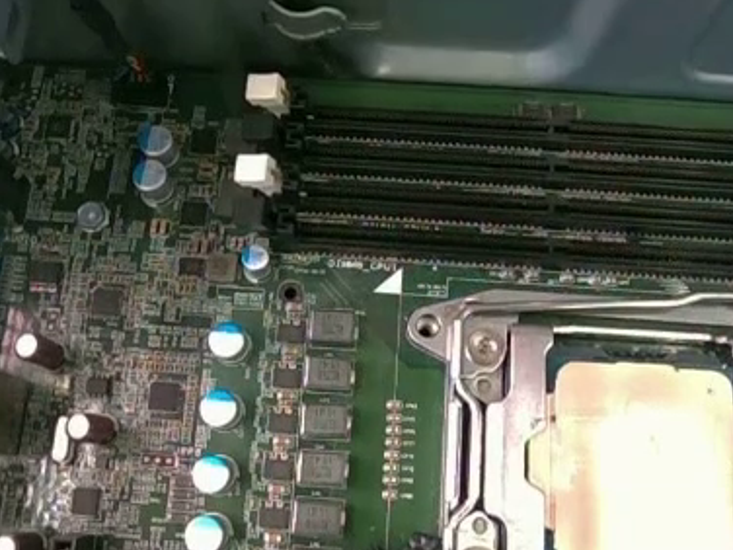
what is distance of the cpu at (644, 467) to the camera
A rough figure will do.
16 cm.
Camera-to-point at (652, 433) range? A rough figure will do.
17 cm.
Compute the depth of the motherboard at (119, 389) in camera coordinates. A rough figure will do.
18 cm.
Say how far the cpu at (644, 467) is from the motherboard at (119, 389). A rough figure will do.
12 cm.
Tell me the distance from the viewpoint to the point at (539, 235). A rough figure will do.
19 cm.
What's the depth of the point at (53, 63) in this frame? A rough figure will do.
20 cm.
Could you estimate how far the point at (312, 439) is from the camera? A rough figure will do.
17 cm.
Where along the depth axis is the point at (568, 244), counting from the camera? A rough figure will do.
18 cm.
